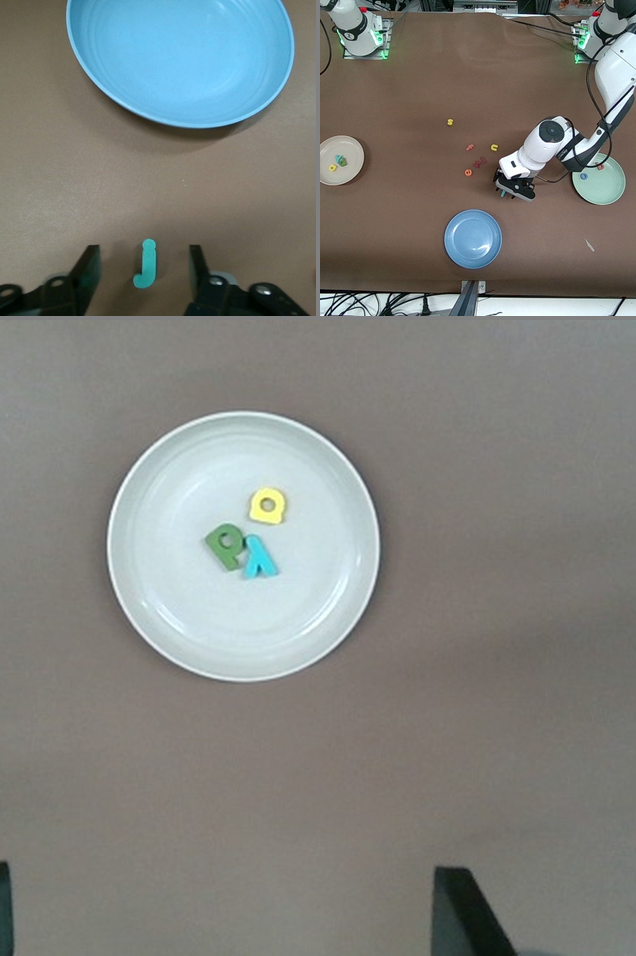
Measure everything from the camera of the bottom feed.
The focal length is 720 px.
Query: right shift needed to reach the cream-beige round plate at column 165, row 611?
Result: Nope.
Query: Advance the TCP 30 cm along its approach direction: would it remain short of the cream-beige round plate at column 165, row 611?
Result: Yep.
